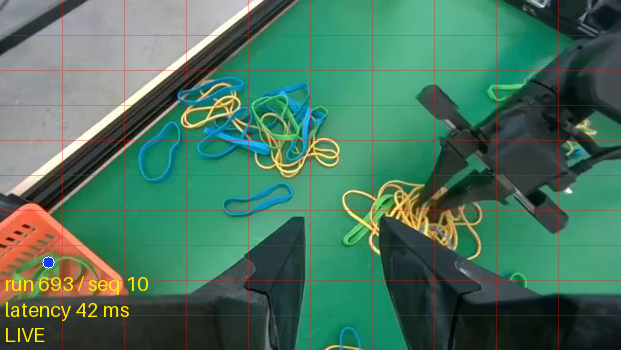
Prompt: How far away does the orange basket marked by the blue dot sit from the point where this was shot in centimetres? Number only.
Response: 28.8

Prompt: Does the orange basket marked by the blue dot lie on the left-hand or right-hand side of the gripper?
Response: left

